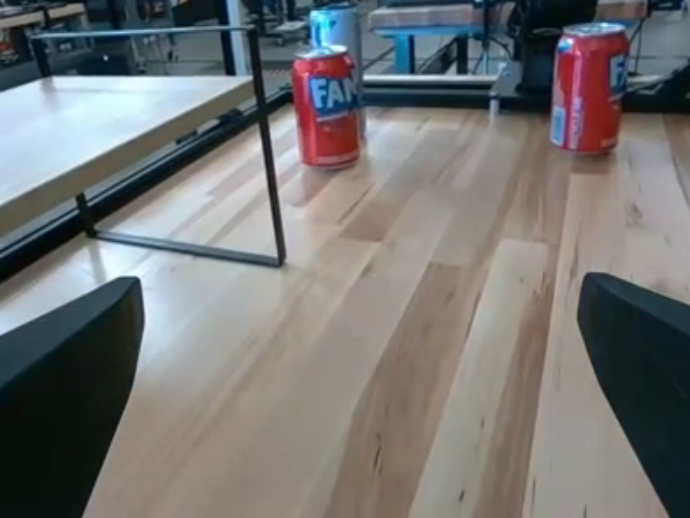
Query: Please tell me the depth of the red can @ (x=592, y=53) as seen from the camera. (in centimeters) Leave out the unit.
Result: 53.1
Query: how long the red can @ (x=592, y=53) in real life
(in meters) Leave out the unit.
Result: 0.125
